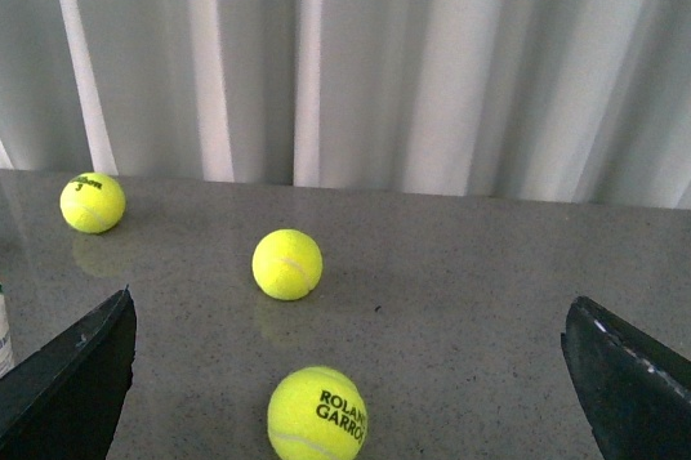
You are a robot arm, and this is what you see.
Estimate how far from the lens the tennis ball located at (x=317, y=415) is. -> 0.33 m.
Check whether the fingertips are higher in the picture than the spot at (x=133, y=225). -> No.
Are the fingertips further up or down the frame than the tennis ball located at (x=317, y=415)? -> Up.
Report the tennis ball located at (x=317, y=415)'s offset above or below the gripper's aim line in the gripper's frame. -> 0.22 m down.
